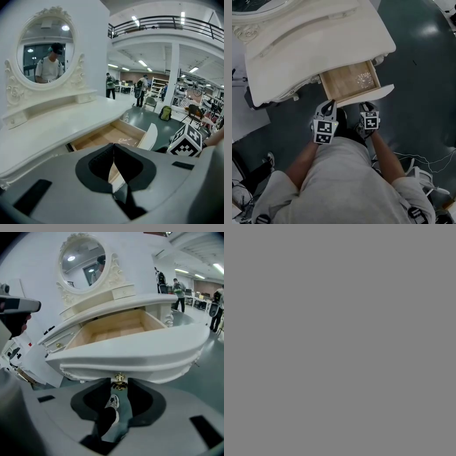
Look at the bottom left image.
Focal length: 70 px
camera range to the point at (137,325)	12.7 inches
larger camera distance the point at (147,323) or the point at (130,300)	the point at (147,323)
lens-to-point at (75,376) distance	5.9 inches
